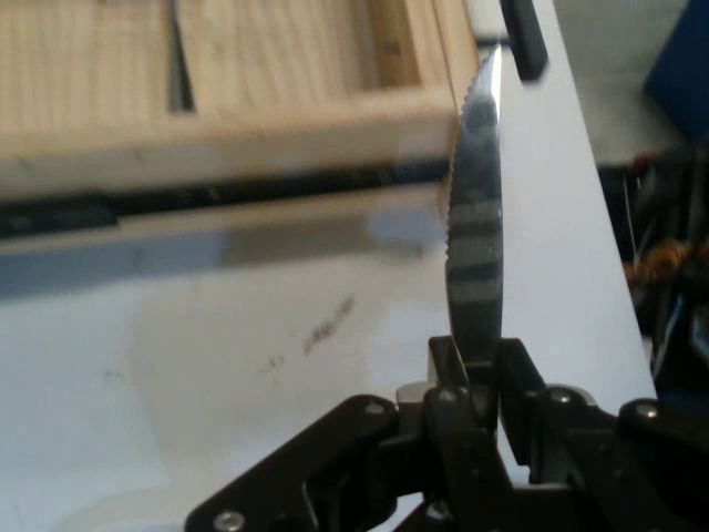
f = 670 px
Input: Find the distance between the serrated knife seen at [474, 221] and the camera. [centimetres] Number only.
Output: 17.8
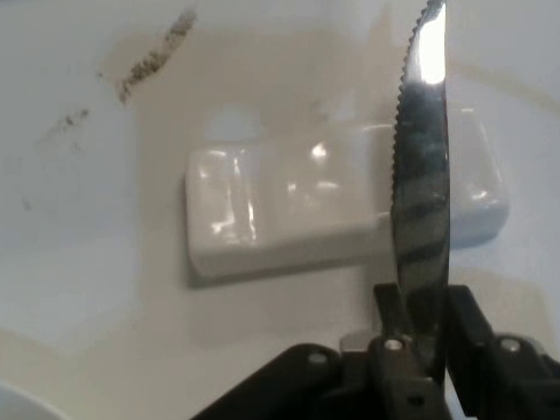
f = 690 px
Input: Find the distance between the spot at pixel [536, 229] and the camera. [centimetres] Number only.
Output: 23.9
